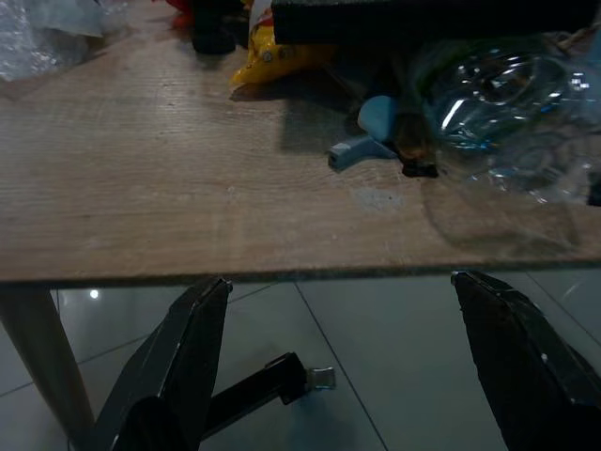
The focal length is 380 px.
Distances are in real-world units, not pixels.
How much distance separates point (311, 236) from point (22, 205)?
5.37 inches

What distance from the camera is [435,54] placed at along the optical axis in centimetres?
19.8

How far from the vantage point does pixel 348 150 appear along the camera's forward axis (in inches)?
7.88

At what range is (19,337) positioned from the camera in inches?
15.20

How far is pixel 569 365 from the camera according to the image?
2.74 inches

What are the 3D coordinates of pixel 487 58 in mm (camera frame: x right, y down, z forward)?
(90, -84, 186)

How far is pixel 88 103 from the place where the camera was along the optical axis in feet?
0.768

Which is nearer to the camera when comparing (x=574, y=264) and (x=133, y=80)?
(x=574, y=264)

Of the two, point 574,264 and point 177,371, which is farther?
point 574,264

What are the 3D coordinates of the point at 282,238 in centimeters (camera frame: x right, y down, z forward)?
(-1.0, 0.4, 16.8)

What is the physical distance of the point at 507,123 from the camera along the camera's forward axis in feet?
0.595

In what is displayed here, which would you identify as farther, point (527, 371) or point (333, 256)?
point (333, 256)

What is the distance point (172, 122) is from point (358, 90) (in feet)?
0.364

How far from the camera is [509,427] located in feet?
0.273

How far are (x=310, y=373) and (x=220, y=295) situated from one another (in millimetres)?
707

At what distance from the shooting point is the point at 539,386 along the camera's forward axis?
0.237 ft

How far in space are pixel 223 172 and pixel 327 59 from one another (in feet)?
0.331

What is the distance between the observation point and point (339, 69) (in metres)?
0.230

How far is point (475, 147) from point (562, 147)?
0.037 m

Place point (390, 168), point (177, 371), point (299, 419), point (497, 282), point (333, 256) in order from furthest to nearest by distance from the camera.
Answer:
point (299, 419) → point (390, 168) → point (333, 256) → point (497, 282) → point (177, 371)

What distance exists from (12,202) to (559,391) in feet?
0.714

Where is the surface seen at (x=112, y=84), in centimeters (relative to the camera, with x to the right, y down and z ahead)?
(-12.6, -9.6, 24.9)

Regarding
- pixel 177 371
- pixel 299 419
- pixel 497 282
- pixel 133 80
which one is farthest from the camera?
pixel 299 419
